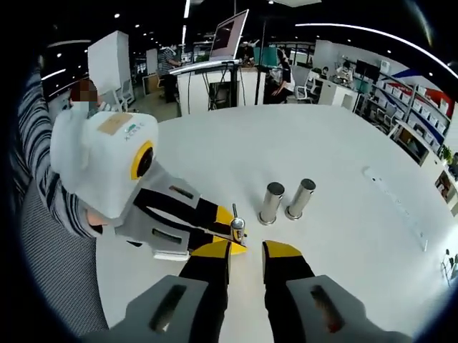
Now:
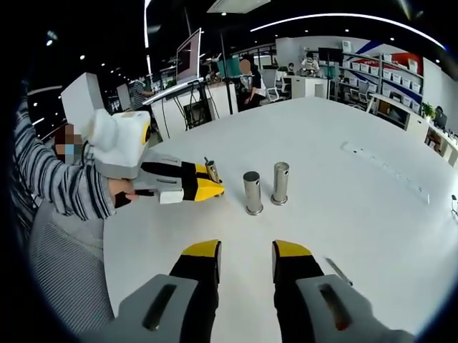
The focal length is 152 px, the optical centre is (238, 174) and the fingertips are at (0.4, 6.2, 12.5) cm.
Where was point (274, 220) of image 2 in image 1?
[285, 233]
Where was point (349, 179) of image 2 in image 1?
[362, 208]
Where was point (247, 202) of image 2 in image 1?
[262, 210]
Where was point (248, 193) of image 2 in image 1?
[268, 204]
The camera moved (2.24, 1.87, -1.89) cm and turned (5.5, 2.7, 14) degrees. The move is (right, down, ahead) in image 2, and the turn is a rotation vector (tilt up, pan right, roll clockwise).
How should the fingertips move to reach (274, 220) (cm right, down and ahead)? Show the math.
Same point in image 1: (285, 233)
Lens distortion: too large to triangulate
Depth by eye ≈ 20.1 cm
Right of the camera ≈ 5.0 cm
Down from the camera ≈ 6.4 cm
From the fingertips = (right, down, depth) - fingertips = (5.0, 6.4, 20.1) - (0.4, 6.2, 12.5) = (4.6, 0.2, 7.6) cm
Between the fingers? no
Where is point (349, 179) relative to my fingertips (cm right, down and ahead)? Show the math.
Same point in image 1: (362, 208)
Lens distortion: large, but it mostly cancels out here
Without the rotation = (362, 208) rotated by (-5.5, -2.7, -14) degrees = (359, 192)
Shift in y = 192 - 179 = 13 px
Pixels from centre = 192 - 174 = 18 px
Depth = (focal length * move down - pixels from centre * move ahead) / shift = (152 * 1.87 - 18 * (-1.89)) / 13 = (284.24 - (-34.02)) / 13 = 318.26 / 13 = 24.5 cm
Right of the camera ≈ 22.3 cm
Down from the camera ≈ 0.8 cm
From the fingertips = (right, down, depth) - fingertips = (22.3, 0.8, 24.5) - (0.4, 6.2, 12.5) = (21.9, -5.4, 12.0) cm
Between the fingers? no
